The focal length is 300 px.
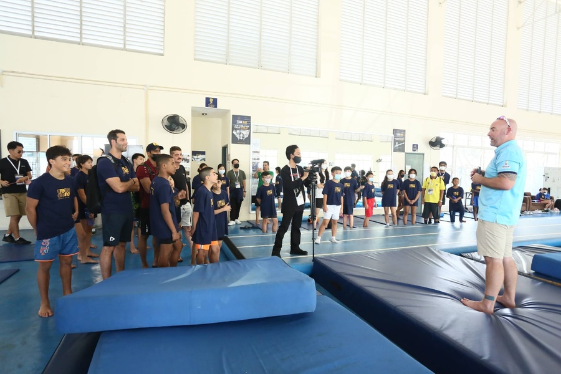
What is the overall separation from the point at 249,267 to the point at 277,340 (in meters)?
0.86

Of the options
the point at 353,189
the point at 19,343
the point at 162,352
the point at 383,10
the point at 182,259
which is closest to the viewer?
the point at 162,352

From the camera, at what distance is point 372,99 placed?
9.56 meters

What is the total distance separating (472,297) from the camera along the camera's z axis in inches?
105

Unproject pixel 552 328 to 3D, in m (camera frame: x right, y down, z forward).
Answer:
(1.91, 0.99, 2.10)

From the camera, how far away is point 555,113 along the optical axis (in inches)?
513

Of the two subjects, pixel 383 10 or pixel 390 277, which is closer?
pixel 390 277

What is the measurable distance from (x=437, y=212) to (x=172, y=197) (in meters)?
7.49

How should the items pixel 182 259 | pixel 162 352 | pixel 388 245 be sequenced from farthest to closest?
pixel 388 245
pixel 182 259
pixel 162 352

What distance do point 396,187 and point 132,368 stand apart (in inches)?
292

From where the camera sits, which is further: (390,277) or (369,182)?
(369,182)

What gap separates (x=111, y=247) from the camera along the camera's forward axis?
10.3 feet

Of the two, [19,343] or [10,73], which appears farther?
[10,73]

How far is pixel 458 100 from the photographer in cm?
1085

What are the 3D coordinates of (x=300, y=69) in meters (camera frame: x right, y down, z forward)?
(0.58, -3.44, 8.79)

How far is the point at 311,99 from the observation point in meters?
8.80

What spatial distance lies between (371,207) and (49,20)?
8.64 metres

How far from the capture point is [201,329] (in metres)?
2.04

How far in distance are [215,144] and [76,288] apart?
776 centimetres

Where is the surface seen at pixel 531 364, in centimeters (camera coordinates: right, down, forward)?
(140, 99, 168)

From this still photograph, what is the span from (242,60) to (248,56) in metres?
0.23

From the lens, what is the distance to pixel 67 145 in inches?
265

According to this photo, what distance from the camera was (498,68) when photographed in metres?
11.6
